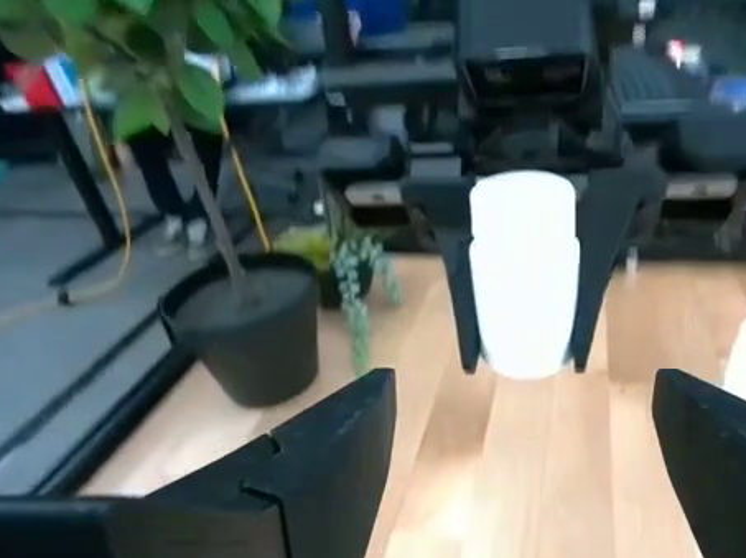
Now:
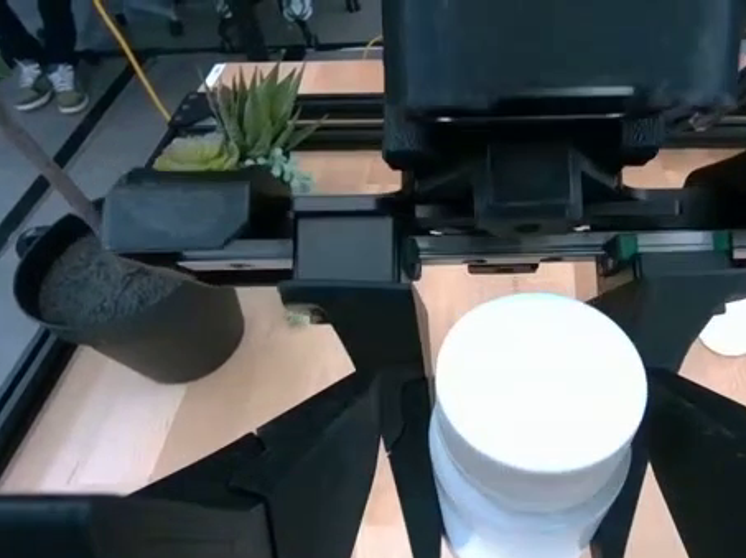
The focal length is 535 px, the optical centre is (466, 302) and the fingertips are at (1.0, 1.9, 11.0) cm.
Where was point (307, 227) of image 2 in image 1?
[416, 162]
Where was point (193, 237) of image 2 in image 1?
[358, 161]
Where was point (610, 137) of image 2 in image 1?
[572, 108]
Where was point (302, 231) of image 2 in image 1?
[413, 164]
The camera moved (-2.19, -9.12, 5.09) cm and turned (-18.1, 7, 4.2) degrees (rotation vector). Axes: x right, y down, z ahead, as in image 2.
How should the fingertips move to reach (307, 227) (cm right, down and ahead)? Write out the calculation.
Same point in image 1: (416, 162)
Lens distortion: small
Without the rotation = (416, 162) rotated by (18.1, -7, -4.2) degrees = (317, -41)
Disparity in y = -41 − 227 = -268 px
Pixels from centre = -41 − 302 = -343 px
Depth = (focal length × move down − pixels from centre × move ahead) ÷ disparity = (535 × (-9.12) − (-343) × 5.09) ÷ (-268) = (-4879.2 − (-1745.87)) ÷ (-268) = -3133.33 ÷ (-268) = 11.7 cm
Right of the camera = (x − centre x) × depth ÷ focal length = (307 − 466) × 11.7 ÷ 535 = -3.5 cm
Down from the camera = (y − centre y) × depth ÷ focal length = (227 − 302) × 11.7 ÷ 535 = -1.6 cm
Offset = (right, down, depth) − fingertips = (-3.5, -1.6, 11.7) − (1.0, 1.9, 11.0) = (-4.5, -3.5, 0.7) cm
If I closed now, would that point be between the fingertips? no
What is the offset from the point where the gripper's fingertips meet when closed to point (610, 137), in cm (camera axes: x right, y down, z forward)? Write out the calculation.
Same point in image 1: (572, 108)
Lens distortion: small
Without the rotation = (572, 108) rotated by (18.1, -7, -4.2) degrees = (495, -117)
Disparity in y = -117 − 137 = -254 px
Pixels from centre = -117 − 302 = -419 px
Depth = (focal length × move down − pixels from centre × move ahead) ÷ disparity = (535 × (-9.12) − (-419) × 5.09) ÷ (-254) = (-4879.2 − (-2132.71)) ÷ (-254) = -2746.49 ÷ (-254) = 10.8 cm
Right of the camera = (x − centre x) × depth ÷ focal length = (610 − 466) × 10.8 ÷ 535 = 2.9 cm
Down from the camera = (y − centre y) × depth ÷ focal length = (137 − 302) × 10.8 ÷ 535 = -3.3 cm
Offset = (right, down, depth) − fingertips = (2.9, -3.3, 10.8) − (1.0, 1.9, 11.0) = (1.9, -5.2, -0.2) cm
If I closed now, would that point be between the fingertips? no
